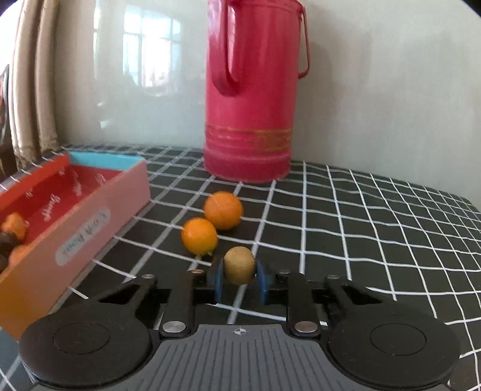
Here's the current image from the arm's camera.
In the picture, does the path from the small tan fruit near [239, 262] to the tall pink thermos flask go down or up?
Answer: Up
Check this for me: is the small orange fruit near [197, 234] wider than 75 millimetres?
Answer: No
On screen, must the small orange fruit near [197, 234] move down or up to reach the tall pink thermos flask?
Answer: Up
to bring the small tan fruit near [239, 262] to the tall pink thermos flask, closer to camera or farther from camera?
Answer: Farther
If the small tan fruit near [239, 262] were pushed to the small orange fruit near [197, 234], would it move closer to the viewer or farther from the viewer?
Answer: Farther
